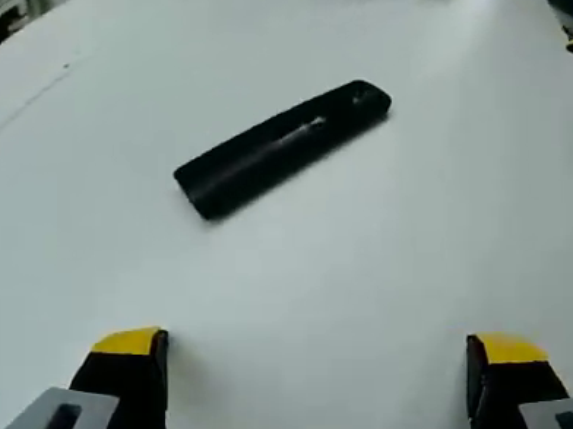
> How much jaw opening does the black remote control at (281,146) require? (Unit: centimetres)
Close to 3.8 centimetres.
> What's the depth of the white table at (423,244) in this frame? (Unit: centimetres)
15.9 centimetres or so.
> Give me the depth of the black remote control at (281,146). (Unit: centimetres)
Looks like 17.9 centimetres.
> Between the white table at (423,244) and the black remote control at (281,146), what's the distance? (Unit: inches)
Straight line: 3.8 inches.
